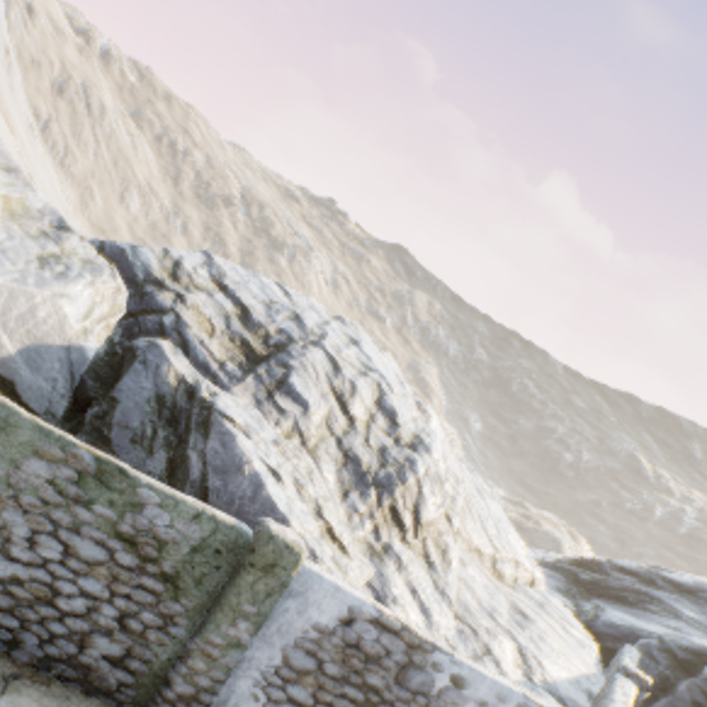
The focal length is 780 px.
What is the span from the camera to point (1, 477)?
910cm

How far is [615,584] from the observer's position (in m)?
29.2

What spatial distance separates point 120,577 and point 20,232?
6.78 m

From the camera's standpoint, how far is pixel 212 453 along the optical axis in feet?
40.0

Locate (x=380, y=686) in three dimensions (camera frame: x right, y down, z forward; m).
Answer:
(0.36, 4.58, 10.17)

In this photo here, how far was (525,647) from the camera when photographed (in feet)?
55.7

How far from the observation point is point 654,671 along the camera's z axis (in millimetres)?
21329

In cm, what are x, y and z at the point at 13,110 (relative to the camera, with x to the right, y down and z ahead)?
(-2830, -1956, 6522)

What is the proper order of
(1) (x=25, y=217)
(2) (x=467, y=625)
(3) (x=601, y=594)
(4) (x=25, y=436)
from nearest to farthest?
1. (4) (x=25, y=436)
2. (1) (x=25, y=217)
3. (2) (x=467, y=625)
4. (3) (x=601, y=594)

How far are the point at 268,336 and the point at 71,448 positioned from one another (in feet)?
35.3

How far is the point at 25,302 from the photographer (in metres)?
12.0

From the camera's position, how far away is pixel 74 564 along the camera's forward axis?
9334mm

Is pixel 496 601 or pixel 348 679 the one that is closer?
pixel 348 679

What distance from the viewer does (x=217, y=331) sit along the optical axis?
18078 mm

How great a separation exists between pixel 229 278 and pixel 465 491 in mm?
10182

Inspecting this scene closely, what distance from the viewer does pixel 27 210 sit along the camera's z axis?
47.0 ft

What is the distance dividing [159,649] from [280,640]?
162 cm

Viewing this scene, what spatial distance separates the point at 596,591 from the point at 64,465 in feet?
82.4

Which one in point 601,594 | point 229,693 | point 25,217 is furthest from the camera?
point 601,594

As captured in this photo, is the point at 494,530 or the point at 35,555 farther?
the point at 494,530

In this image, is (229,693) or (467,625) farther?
(467,625)

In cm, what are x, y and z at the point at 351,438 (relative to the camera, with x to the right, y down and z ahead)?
(-13, 211, 1845)

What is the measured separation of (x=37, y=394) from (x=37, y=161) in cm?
6285
